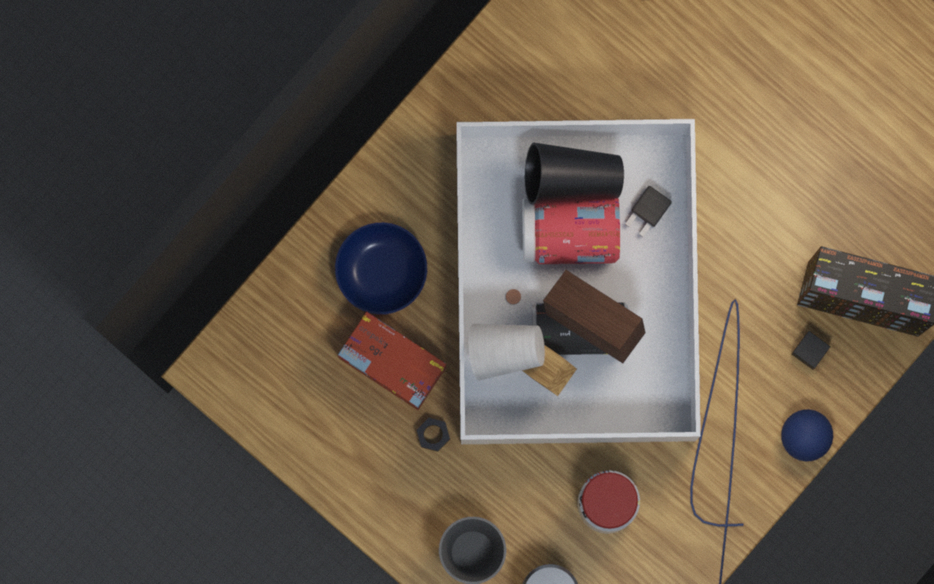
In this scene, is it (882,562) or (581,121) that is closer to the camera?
(581,121)

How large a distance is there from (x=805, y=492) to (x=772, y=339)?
890 millimetres

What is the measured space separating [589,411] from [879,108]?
54.2 centimetres

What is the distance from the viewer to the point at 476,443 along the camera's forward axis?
5.566m

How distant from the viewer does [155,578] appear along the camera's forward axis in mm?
6437

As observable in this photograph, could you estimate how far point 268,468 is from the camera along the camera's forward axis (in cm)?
558.2

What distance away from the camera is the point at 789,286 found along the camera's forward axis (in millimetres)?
5601

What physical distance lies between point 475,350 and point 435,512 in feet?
0.796

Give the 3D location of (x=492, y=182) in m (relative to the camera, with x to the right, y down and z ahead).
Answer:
(0.032, -0.140, 5.610)

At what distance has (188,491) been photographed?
6.448m

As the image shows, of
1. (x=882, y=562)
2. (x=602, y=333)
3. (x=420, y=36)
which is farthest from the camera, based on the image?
(x=882, y=562)

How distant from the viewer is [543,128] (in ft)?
18.132

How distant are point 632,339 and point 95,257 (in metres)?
1.265

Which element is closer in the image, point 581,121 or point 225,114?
point 581,121

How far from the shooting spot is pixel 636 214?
5593 millimetres

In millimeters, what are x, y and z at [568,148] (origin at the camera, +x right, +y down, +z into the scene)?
(128, -181, 5503)

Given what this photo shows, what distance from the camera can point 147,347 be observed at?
5812mm
